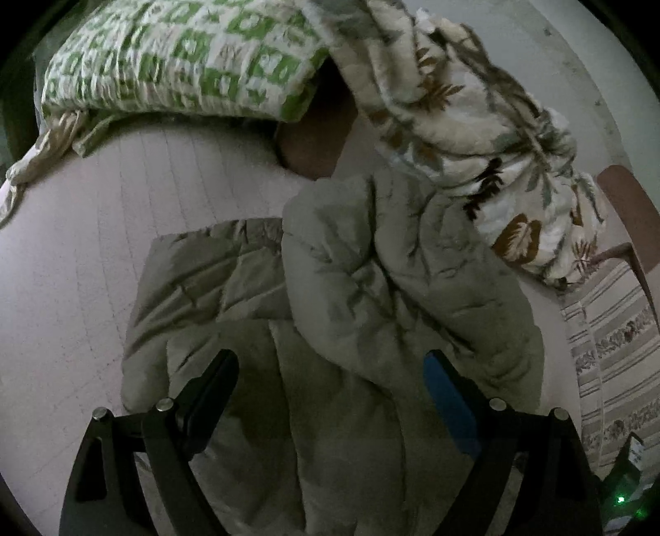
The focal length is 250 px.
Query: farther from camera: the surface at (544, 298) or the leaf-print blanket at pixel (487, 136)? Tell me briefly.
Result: The surface at (544, 298), it's more distant.
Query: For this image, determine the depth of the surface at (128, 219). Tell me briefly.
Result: It's 20.5cm away.
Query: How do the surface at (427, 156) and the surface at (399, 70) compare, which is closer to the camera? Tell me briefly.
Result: The surface at (399, 70) is closer.
